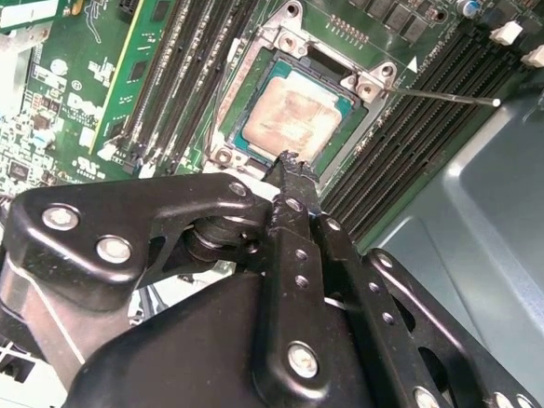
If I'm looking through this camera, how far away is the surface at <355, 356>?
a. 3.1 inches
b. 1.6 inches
a.
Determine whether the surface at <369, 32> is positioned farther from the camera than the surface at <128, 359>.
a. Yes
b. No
a.
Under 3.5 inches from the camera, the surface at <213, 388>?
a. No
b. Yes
b.
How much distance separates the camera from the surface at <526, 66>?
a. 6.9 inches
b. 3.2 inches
a.
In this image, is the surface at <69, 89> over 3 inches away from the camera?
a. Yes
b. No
a.
